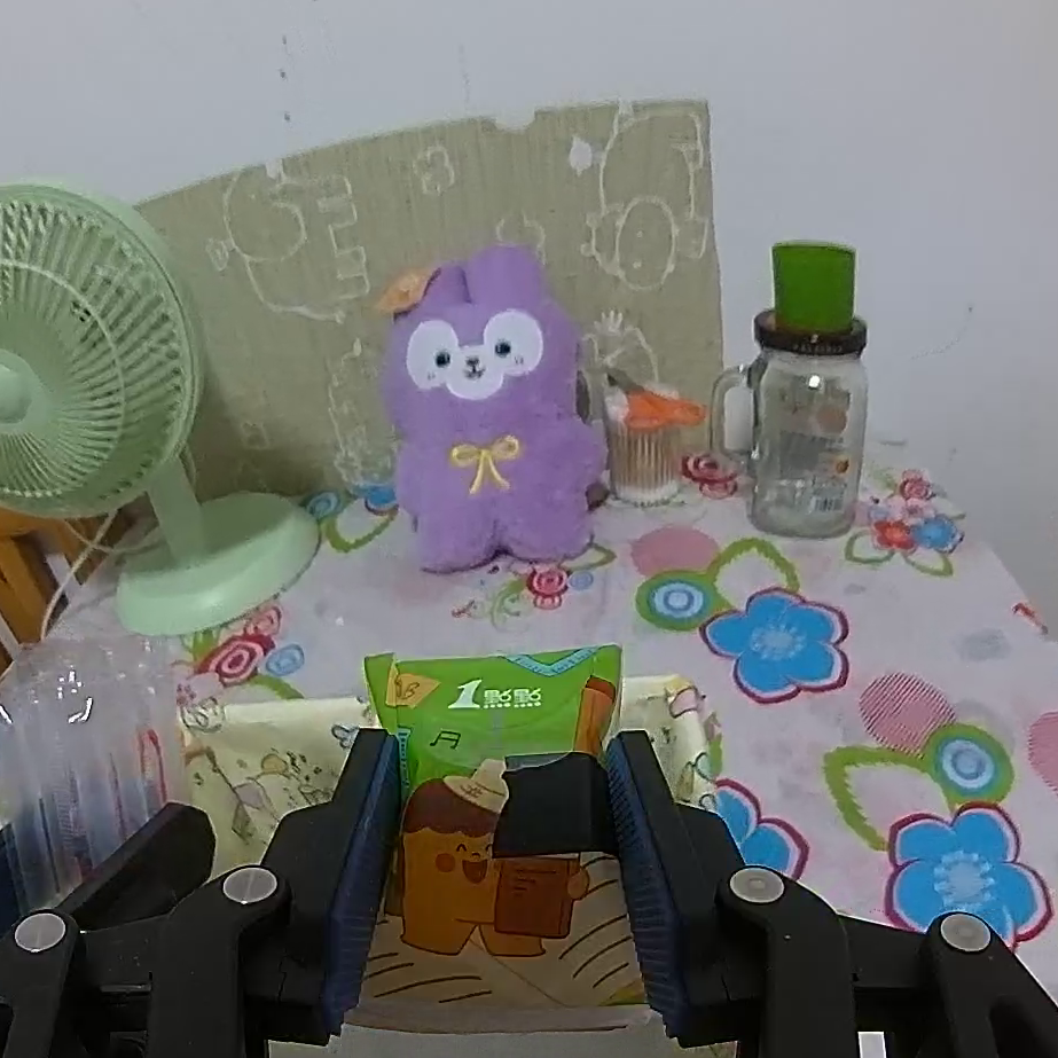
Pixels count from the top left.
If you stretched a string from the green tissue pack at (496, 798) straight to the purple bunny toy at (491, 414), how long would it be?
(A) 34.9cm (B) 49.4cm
A
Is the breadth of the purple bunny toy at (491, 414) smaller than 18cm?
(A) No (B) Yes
B
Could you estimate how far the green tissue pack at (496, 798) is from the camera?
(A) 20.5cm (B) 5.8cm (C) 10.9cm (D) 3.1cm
C
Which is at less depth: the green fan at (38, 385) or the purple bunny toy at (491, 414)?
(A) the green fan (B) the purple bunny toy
A
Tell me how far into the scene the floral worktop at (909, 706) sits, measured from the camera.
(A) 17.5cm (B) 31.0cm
B
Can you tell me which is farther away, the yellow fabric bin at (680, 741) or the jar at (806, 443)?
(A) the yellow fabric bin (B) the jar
B
